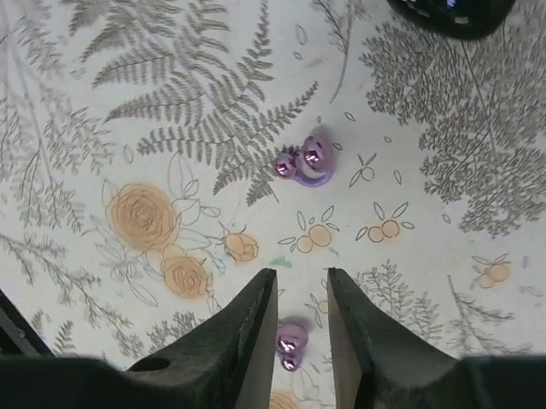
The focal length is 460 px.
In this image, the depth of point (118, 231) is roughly 0.27 metres.
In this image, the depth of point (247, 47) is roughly 0.22 metres.
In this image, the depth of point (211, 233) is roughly 0.26 metres.
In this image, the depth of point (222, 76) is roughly 0.23 metres.
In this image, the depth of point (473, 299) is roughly 0.24 metres.
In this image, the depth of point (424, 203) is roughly 0.23 metres.
